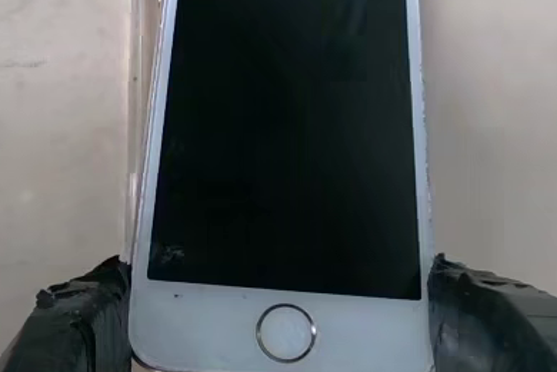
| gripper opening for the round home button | 0.010 meters |
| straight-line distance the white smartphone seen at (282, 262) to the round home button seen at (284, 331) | 0.012 meters |
